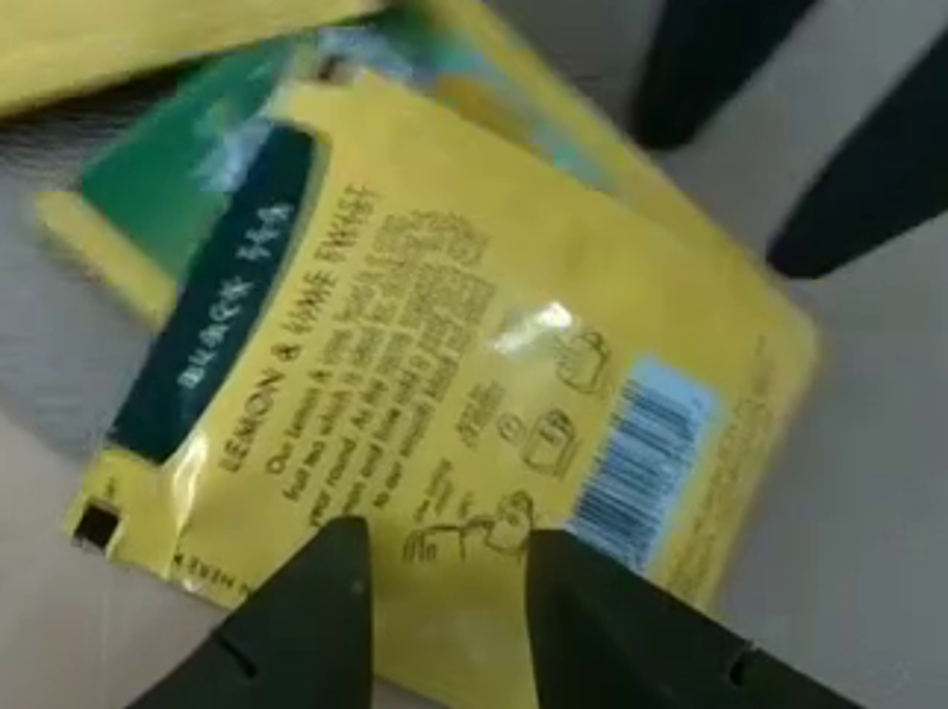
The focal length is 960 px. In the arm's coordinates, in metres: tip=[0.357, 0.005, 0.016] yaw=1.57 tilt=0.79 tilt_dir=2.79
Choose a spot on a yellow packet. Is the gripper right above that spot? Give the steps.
Yellow packet: pixel (460, 363)
Going straight down, the gripper lands at: (461, 566)
Offset right in the image ~ -0.002 m
Offset up in the image ~ 0.023 m
Image right, in the arm's axes = (cos(yaw), sin(yaw)) = (cos(1.57), sin(1.57)) = (0.001, 1.000)
Image up, in the arm's axes = (-sin(yaw), cos(yaw)) = (-1.000, 0.001)
Move = offset right * image right + offset up * image up = -0.002 * (0.001, 1.000) + 0.023 * (-1.000, 0.001) = (-0.023, -0.002) m
New position = tip + move = (0.357, 0.005) + (-0.023, -0.002) = (0.334, 0.003) m
Distance to move = sqrt((-0.023)**2 + (-0.002)**2) = 0.023 m
Lined up (within 0.02 m)? 0.023 >= 0.02, so no
